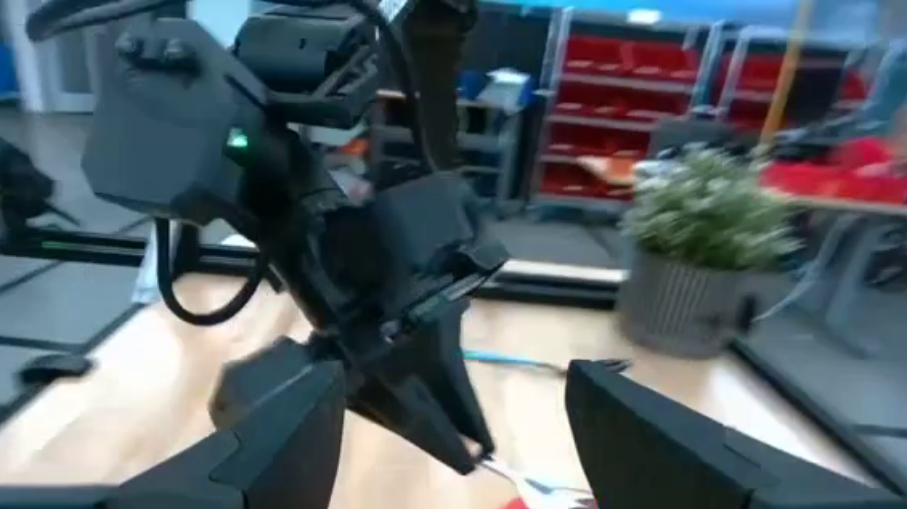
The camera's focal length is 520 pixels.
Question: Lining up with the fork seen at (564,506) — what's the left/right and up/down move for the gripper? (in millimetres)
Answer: 48 mm right, then 83 mm down.

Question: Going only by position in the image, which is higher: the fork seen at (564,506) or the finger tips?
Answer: The finger tips.

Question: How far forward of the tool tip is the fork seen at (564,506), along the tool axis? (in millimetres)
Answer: 52 mm.

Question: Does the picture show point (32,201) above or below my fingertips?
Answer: Above.

